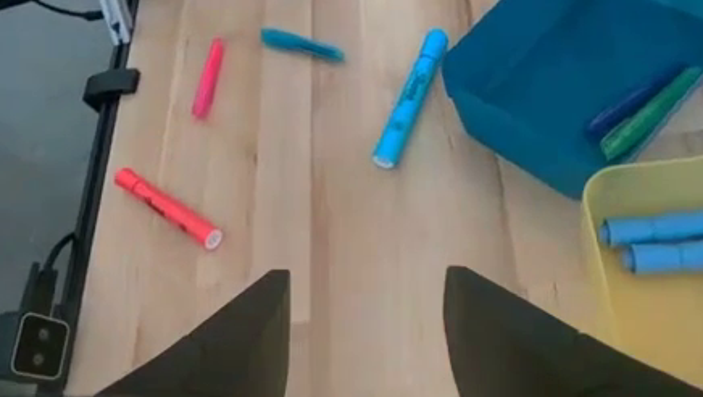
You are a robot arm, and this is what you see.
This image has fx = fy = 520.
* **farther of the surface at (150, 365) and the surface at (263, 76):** surface at (263, 76)
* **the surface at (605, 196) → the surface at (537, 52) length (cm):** 14.8
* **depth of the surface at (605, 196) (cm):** 30.6
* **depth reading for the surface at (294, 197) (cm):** 40.4
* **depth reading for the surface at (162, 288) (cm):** 39.9
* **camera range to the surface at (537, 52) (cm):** 40.6
